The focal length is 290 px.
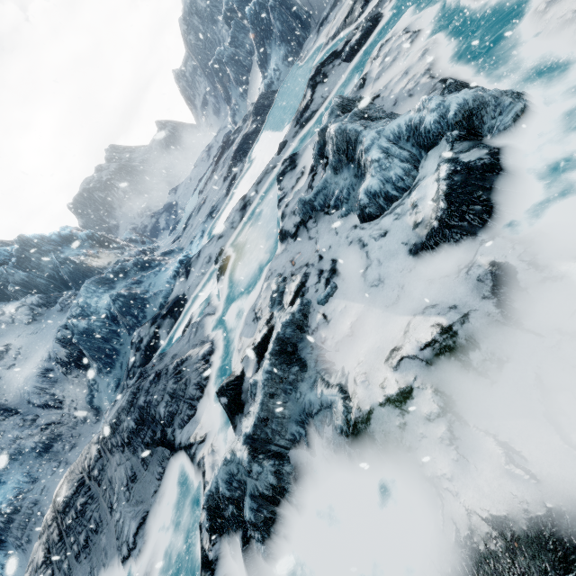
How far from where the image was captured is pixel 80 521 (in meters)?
8.91

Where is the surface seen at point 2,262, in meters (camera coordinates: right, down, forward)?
(-32.68, -2.93, 32.94)

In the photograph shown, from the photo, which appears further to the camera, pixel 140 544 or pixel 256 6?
pixel 256 6

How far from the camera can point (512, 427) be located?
265cm

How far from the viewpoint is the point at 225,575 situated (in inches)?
172

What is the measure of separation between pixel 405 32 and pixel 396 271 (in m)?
8.72

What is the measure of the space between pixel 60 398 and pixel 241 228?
1838 cm

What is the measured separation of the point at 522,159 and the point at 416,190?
1.33m

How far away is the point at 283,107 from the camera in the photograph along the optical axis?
2255 cm

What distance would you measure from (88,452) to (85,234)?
34.4 m

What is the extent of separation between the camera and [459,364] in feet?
10.3

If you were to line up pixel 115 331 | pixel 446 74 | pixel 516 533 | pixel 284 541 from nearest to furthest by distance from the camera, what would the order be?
pixel 516 533 → pixel 284 541 → pixel 446 74 → pixel 115 331

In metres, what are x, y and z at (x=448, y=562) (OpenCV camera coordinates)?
(1.42, 2.42, 2.54)

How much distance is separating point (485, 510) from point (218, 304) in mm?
9565

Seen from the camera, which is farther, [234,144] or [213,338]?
[234,144]

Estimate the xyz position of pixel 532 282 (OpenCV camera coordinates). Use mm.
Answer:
(2555, -61, 3012)

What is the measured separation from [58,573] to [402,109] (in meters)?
16.4

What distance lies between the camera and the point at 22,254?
1292 inches

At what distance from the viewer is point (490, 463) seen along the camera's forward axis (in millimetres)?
2607

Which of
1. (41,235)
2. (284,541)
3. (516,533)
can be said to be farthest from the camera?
(41,235)

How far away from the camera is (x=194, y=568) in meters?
5.34

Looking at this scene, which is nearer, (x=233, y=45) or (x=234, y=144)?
(x=234, y=144)

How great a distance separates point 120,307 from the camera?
19.8 metres
